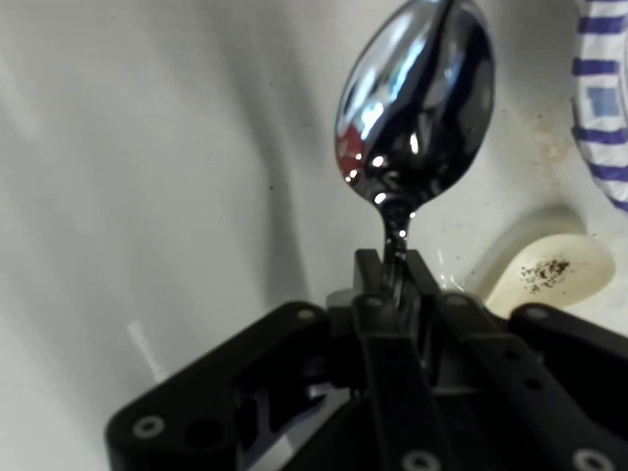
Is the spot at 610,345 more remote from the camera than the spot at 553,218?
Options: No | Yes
No
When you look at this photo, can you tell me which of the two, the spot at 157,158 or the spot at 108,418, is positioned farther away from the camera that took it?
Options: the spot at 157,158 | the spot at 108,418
the spot at 108,418
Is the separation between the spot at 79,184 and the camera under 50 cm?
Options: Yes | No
Yes
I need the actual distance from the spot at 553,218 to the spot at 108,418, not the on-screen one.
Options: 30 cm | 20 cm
30 cm
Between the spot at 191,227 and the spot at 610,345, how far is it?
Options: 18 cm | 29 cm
18 cm
